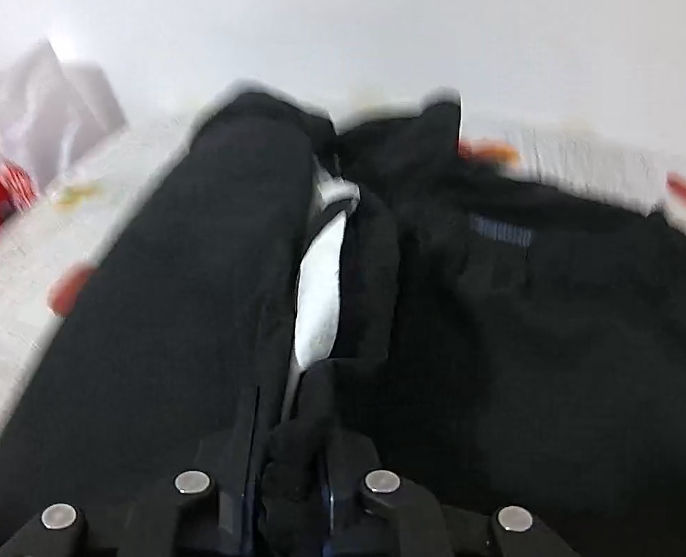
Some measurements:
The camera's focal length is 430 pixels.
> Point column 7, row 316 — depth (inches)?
Approximately 10.3 inches
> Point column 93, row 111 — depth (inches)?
Approximately 21.8 inches
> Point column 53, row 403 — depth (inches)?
Approximately 5.5 inches
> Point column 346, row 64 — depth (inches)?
Approximately 17.1 inches
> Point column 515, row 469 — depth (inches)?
Approximately 6.0 inches
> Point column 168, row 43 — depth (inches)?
Approximately 18.0 inches
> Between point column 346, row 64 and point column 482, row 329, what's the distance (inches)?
Approximately 13.8 inches
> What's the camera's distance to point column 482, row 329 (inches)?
Approximately 7.9 inches
